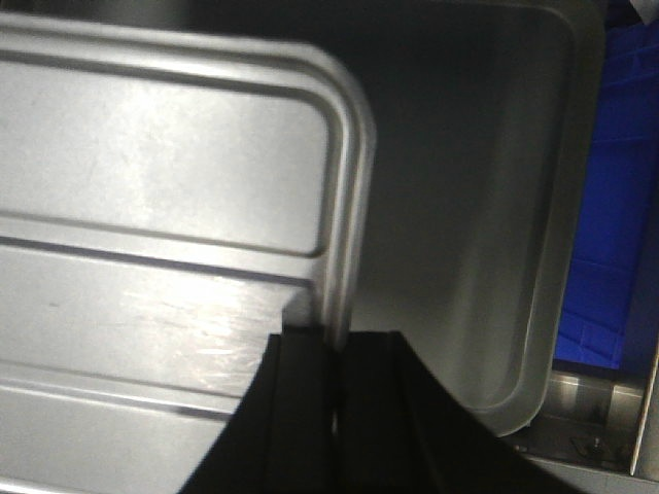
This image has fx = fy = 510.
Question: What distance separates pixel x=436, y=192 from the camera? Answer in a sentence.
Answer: The depth of pixel x=436, y=192 is 28.6 centimetres.

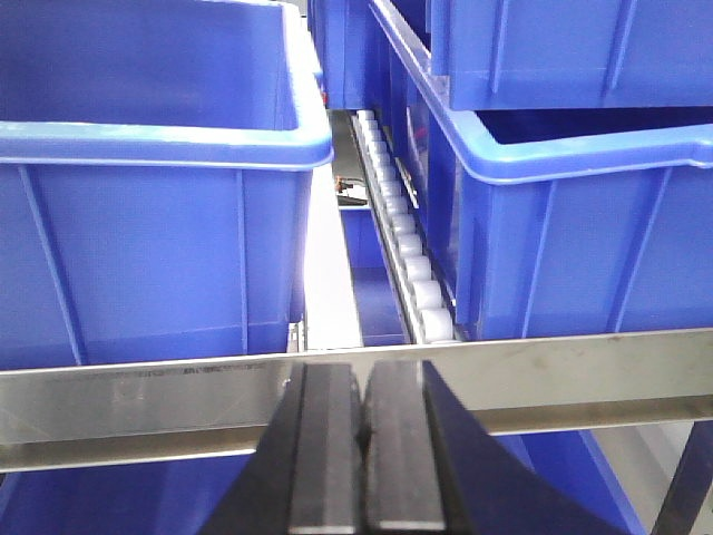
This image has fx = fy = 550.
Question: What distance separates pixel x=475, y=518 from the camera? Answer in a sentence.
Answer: The depth of pixel x=475, y=518 is 6.6 centimetres.

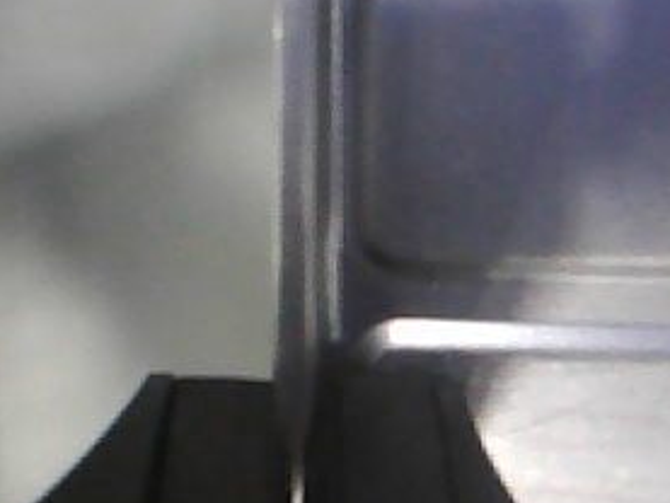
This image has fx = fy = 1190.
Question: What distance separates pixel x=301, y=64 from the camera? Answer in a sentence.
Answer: The depth of pixel x=301, y=64 is 11.4 centimetres.

